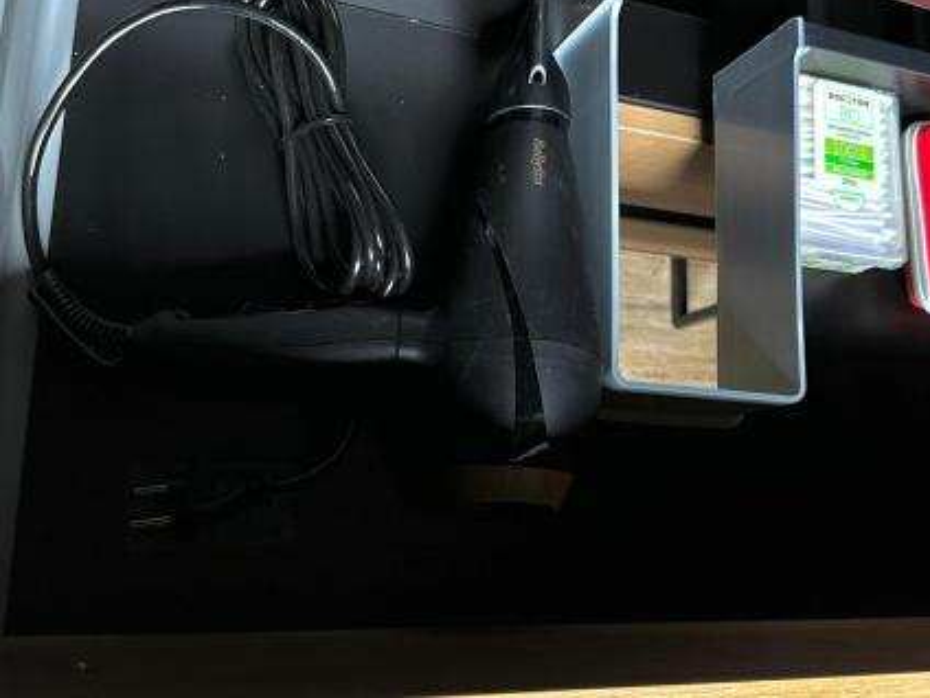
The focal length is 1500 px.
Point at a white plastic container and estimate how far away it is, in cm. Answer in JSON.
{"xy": [849, 178], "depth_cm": 80.5}
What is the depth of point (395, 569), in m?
0.689
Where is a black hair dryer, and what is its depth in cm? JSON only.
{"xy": [527, 266], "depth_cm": 66.3}
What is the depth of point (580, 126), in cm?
73.7
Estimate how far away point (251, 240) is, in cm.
70.3
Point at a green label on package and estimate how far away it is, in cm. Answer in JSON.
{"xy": [847, 141], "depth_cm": 80.5}
